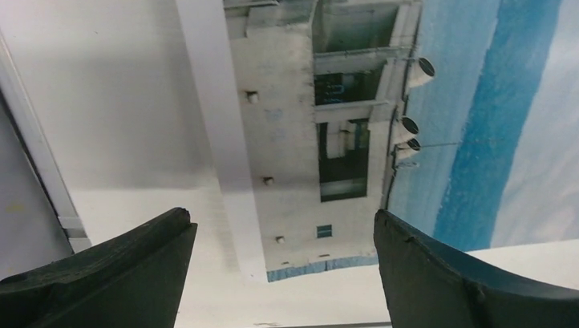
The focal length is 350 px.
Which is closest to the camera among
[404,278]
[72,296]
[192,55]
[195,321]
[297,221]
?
[72,296]

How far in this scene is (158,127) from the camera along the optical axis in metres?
0.143

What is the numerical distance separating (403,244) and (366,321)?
0.173 metres

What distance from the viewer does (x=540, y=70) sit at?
5.46 inches

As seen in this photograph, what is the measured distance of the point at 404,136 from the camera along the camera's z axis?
0.502 feet

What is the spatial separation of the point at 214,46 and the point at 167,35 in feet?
0.053

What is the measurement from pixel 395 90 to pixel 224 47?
2.68 inches

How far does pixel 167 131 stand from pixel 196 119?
0.046 ft

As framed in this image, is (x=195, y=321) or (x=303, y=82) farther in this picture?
(x=195, y=321)

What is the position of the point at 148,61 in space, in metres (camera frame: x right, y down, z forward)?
(-0.051, -0.037, 0.126)

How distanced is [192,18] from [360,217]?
0.122 meters

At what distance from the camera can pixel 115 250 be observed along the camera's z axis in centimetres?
9.4

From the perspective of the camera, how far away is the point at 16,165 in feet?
0.525

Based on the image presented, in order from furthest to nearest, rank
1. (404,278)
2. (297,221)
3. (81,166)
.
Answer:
1. (297,221)
2. (81,166)
3. (404,278)

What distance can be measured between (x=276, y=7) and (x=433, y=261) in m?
0.093

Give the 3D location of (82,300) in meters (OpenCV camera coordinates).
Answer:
(-0.044, 0.029, 0.072)

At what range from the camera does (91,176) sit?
15.5cm

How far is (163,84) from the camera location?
0.132 m

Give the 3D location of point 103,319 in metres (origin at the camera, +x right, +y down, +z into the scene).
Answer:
(-0.044, 0.037, 0.080)

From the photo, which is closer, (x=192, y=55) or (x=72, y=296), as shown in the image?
(x=72, y=296)

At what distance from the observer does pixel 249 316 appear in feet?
0.772

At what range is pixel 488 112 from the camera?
5.84 inches

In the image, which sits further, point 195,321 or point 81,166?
point 195,321
